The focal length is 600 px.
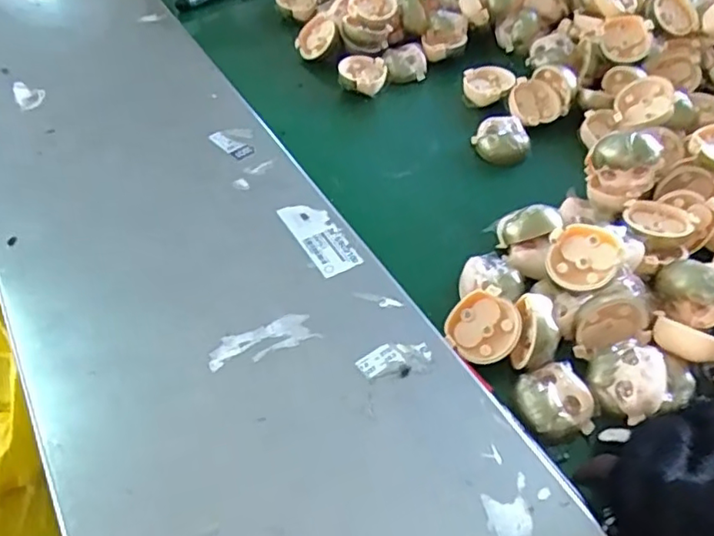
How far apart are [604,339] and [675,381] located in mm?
48

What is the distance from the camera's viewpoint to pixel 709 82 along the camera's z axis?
589 millimetres

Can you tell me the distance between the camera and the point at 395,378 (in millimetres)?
372

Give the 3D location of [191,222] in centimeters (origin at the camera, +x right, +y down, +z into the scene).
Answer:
(-12.7, -3.5, 46.3)

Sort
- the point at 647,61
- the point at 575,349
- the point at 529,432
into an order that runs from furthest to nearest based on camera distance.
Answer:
1. the point at 647,61
2. the point at 575,349
3. the point at 529,432

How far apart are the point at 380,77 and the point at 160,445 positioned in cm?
42.2

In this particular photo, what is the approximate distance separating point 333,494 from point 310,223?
20.8 centimetres

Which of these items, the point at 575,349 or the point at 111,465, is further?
the point at 575,349

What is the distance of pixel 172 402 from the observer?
14.22 inches

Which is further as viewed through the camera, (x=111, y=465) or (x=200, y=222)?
(x=200, y=222)

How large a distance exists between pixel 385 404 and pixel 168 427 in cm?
12.7

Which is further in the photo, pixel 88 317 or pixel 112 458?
pixel 88 317

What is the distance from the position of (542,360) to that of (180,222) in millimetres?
283

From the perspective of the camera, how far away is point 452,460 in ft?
1.095

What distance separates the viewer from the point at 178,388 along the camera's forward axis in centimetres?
36.6

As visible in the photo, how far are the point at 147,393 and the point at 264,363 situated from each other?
7.1 cm

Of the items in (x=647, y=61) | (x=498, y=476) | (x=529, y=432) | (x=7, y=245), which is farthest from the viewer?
(x=647, y=61)

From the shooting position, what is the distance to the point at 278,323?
399 millimetres

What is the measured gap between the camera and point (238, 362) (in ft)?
1.245

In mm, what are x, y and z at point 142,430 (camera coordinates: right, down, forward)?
(-123, 94, 347)

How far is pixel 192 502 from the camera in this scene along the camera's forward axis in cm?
32.3

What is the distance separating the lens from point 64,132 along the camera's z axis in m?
0.533

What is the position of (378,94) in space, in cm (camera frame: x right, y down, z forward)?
(2.2, -17.6, 61.1)
